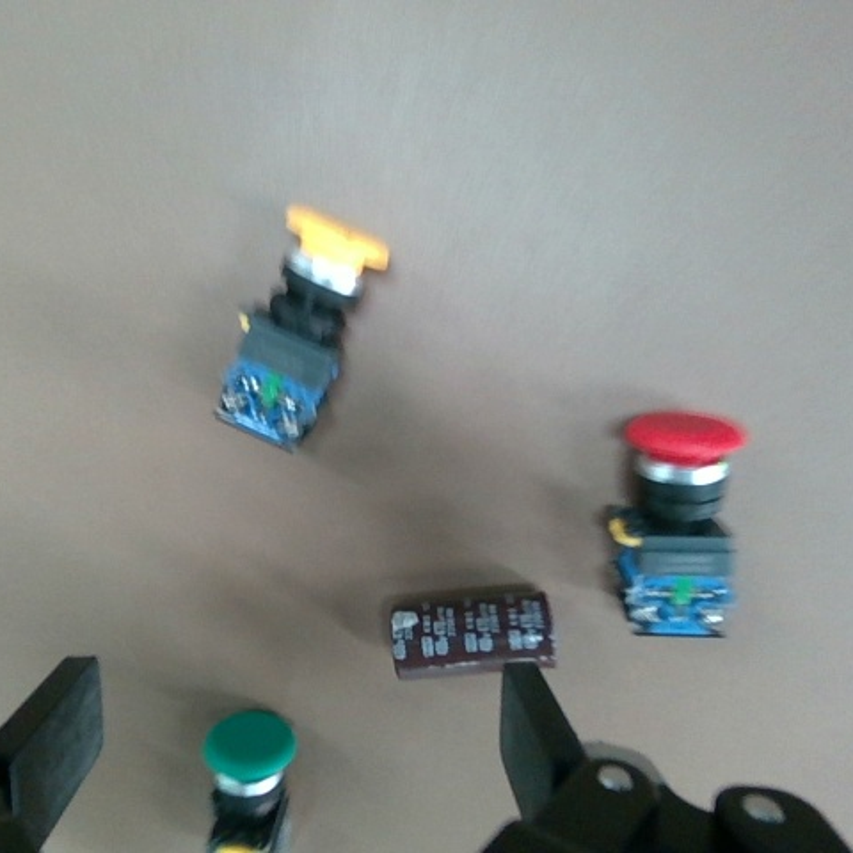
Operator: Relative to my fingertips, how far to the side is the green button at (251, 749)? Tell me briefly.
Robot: About 3.0 centimetres left, I think.
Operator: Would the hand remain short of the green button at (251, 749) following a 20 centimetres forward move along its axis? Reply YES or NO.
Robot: NO
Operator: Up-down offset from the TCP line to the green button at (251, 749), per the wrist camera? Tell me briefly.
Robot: I'd say 8.5 centimetres down.
